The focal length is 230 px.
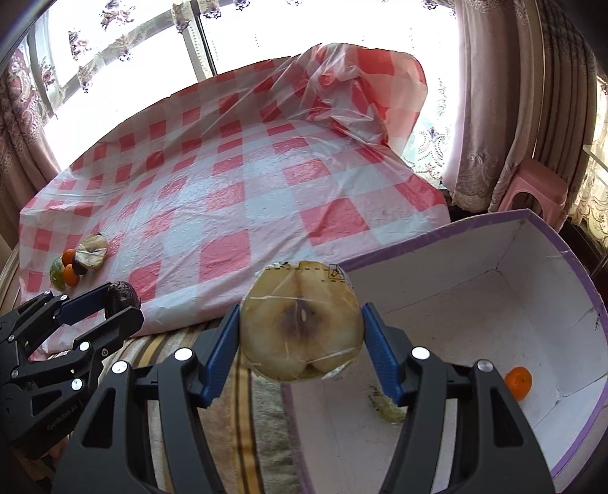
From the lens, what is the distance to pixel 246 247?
0.224 meters

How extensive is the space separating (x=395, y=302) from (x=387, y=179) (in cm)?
14.2

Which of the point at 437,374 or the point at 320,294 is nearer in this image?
the point at 437,374

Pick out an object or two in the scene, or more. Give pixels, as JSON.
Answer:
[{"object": "purple box", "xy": [578, 266]}]

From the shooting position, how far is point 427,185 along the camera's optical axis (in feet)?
0.747

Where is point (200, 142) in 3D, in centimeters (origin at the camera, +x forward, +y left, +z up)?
(52.5, 26.8, 28.2)

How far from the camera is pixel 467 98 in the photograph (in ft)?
1.967

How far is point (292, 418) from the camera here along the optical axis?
0.114 m

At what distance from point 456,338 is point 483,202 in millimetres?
988

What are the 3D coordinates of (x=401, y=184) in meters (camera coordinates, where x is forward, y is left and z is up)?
(0.245, -0.113, 0.076)

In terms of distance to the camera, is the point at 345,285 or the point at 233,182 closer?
the point at 345,285

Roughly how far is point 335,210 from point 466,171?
980 mm

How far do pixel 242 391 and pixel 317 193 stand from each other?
0.213 m

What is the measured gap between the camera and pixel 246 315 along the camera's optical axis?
109 millimetres

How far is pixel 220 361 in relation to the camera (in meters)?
0.080

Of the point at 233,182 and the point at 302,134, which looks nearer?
the point at 233,182

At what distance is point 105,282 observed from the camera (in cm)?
23.9

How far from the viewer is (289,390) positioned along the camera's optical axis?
130mm
